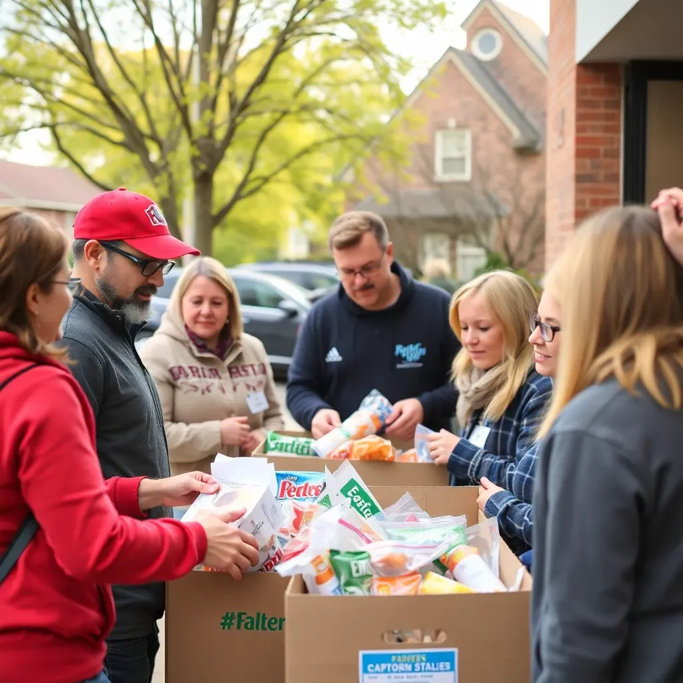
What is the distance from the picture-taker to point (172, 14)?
11.2 meters

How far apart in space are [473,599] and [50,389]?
93 centimetres

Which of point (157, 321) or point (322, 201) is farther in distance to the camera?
point (322, 201)

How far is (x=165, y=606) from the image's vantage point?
2.02 m

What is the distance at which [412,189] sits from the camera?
82.4 feet

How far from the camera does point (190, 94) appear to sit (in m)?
10.8

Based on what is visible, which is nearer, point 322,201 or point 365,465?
point 365,465

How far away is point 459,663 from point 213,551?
1.91 ft

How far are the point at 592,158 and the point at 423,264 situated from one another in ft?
48.4

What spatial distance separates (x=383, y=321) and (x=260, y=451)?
40.3 inches

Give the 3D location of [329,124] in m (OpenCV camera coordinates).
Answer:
(-0.19, -3.52, 13.20)

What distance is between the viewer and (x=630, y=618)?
1.42 m

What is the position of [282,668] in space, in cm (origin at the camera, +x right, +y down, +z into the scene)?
(-15, 81, 202)

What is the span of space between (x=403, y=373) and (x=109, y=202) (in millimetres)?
1755

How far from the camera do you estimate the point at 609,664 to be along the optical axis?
1369 millimetres

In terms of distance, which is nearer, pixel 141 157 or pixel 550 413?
pixel 550 413

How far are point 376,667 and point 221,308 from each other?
2.28 metres

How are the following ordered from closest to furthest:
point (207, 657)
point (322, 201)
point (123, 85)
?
point (207, 657), point (123, 85), point (322, 201)

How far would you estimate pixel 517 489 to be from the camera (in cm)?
232

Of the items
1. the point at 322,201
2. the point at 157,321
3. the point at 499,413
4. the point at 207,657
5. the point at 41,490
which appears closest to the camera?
the point at 41,490

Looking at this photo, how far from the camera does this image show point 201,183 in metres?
12.1

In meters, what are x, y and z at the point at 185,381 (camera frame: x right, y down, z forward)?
(-0.69, 0.18, 3.59)

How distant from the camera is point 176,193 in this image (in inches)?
508
